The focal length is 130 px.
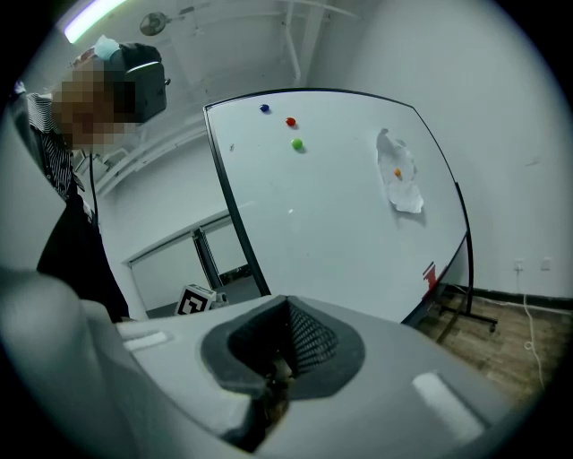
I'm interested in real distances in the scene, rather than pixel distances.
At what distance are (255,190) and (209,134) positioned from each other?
9.33 inches

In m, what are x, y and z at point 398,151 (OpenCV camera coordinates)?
(0.430, -0.300, 0.404)

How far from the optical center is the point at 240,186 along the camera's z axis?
0.994 ft

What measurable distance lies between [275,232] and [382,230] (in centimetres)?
30.0

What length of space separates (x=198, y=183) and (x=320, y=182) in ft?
5.94

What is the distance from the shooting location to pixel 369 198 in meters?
0.35

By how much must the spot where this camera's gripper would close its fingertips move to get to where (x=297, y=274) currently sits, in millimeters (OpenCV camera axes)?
(26, 51, 188)

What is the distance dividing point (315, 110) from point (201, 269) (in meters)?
1.86

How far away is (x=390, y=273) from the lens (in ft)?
1.09

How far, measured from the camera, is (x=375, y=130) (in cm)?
39.9

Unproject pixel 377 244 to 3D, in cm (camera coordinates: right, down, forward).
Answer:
(24.2, 4.4, 33.4)

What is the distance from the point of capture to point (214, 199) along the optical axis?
1553 millimetres

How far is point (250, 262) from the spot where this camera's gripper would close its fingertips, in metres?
0.19

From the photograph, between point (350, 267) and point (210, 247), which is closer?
point (350, 267)

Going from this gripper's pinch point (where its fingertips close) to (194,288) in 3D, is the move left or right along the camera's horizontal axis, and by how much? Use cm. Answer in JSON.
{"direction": "left", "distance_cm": 17.1}

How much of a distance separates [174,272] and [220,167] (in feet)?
6.11

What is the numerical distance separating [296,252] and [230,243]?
153.3 cm

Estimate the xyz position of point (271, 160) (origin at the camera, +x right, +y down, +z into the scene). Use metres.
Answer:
(-0.044, -0.173, 0.321)

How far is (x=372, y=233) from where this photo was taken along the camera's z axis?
1.098 feet

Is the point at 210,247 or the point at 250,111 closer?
the point at 250,111

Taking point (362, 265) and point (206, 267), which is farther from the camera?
point (206, 267)

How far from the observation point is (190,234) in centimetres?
151.9

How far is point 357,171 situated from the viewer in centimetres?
35.1

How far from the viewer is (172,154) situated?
1.49 m

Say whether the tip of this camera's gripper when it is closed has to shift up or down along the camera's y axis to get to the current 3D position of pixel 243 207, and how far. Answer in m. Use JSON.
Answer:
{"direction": "up", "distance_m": 0.100}
